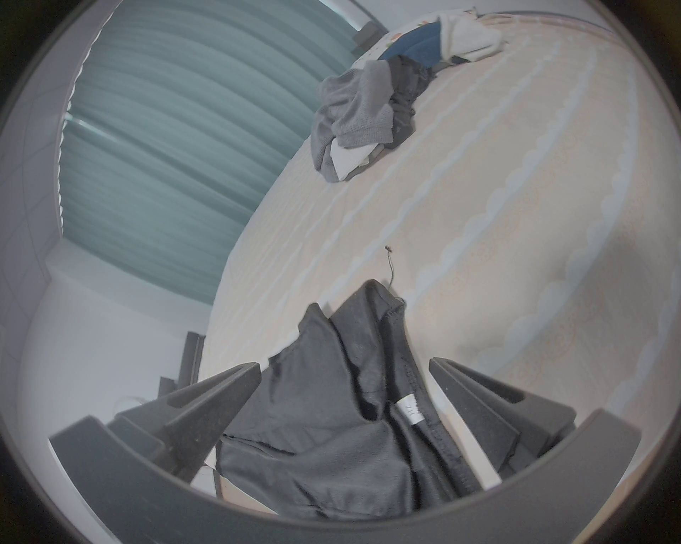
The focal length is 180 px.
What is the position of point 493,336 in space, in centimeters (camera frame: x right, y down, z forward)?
(9.7, 4.1, 9.2)

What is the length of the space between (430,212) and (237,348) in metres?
0.520

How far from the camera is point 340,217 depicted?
28.2 centimetres

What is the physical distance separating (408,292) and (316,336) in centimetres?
11.6

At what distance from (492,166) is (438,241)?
9.2 centimetres

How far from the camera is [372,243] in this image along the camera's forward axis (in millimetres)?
207

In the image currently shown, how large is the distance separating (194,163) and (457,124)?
1756 millimetres

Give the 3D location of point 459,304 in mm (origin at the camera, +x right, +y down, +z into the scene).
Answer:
(85, 23, 117)

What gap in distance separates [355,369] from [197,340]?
103.93 inches

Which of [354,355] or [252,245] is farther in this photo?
[252,245]

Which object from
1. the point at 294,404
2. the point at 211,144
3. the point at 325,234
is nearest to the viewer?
the point at 294,404

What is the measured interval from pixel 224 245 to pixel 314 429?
2.004 meters

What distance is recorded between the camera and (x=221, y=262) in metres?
1.847

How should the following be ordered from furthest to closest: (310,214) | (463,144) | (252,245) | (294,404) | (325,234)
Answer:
(252,245) → (310,214) → (325,234) → (294,404) → (463,144)

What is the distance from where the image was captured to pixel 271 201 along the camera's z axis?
2.803 feet

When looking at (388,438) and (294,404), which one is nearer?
(388,438)

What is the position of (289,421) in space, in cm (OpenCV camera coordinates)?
(-6.2, 18.2, 18.2)

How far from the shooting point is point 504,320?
90 millimetres

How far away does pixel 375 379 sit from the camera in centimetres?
12.9

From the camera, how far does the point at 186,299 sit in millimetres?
2050

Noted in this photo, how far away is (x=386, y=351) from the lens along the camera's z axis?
138 mm

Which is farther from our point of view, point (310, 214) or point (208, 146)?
point (208, 146)

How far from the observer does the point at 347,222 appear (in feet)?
0.860
